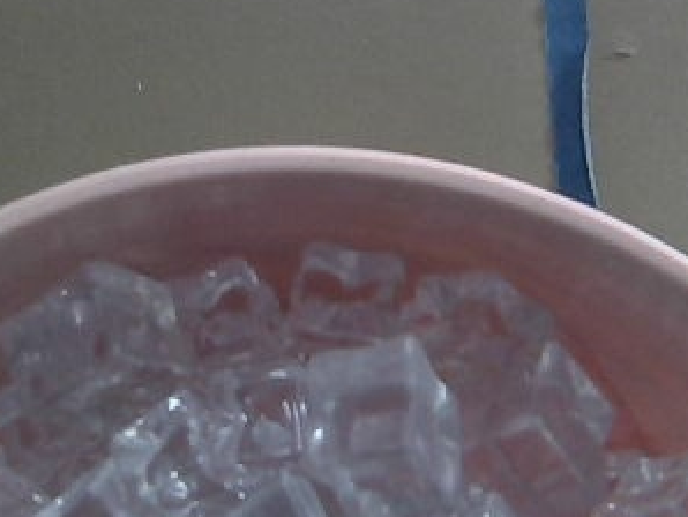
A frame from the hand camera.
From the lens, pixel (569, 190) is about twenty-five centimetres away.
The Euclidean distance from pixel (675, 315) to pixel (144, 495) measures nine centimetres.
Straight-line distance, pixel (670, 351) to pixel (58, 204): nine centimetres.
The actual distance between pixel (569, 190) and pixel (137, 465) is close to twelve centimetres.
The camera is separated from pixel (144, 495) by nineteen centimetres.
